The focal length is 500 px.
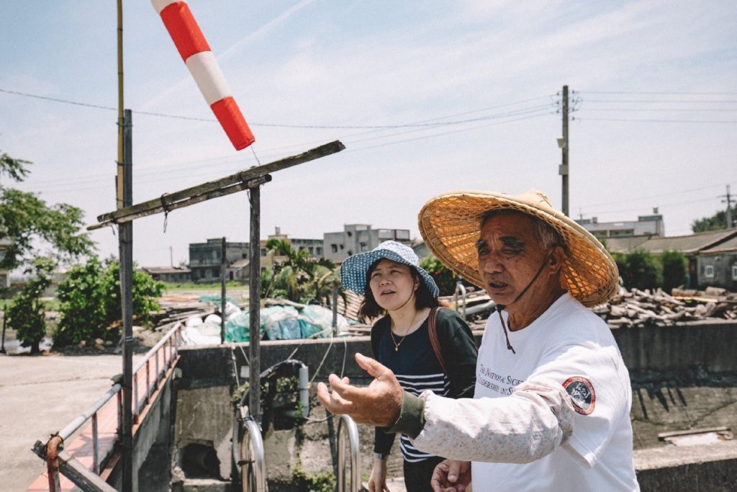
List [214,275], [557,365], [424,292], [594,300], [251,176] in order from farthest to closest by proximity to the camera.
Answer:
1. [214,275]
2. [251,176]
3. [424,292]
4. [594,300]
5. [557,365]

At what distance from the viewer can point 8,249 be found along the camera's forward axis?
77.8 feet

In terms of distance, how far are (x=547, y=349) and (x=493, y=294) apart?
0.37 meters

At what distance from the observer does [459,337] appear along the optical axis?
273cm

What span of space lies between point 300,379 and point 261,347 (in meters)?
0.97

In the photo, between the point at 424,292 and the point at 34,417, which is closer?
the point at 424,292

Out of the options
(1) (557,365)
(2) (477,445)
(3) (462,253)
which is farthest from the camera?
(3) (462,253)

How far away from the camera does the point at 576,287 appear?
2.04 m

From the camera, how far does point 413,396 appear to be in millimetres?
1115

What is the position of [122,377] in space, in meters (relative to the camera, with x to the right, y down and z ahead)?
(-2.50, 1.34, 5.13)

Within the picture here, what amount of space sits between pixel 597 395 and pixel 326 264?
16045 mm

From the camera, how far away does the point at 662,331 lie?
11164 millimetres

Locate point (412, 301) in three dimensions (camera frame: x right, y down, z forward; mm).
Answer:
(269, 337, 3066)

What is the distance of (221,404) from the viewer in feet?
28.6

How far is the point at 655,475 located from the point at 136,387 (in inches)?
208

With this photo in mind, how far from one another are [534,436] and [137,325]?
16999mm

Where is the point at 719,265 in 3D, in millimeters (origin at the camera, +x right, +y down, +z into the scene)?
(25258, 1399, 36312)

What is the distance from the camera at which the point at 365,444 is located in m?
8.40

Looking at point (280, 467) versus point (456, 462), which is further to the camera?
point (280, 467)

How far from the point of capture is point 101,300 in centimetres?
1490

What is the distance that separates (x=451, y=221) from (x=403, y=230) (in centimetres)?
5250

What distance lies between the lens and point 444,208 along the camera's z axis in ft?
7.29
